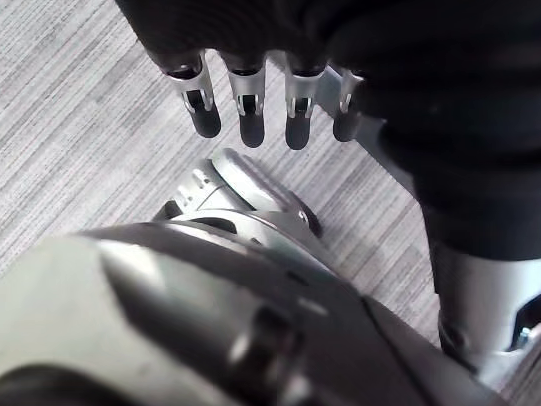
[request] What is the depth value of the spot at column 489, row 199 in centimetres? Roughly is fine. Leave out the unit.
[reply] 6
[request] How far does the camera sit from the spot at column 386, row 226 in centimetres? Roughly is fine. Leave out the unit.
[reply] 58
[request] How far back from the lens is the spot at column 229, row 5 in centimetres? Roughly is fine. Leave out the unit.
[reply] 8
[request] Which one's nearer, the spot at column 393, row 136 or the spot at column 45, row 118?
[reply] spot at column 393, row 136
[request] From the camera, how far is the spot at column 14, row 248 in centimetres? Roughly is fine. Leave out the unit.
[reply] 56
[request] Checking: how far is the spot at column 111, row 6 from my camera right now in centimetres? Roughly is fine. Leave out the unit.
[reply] 57
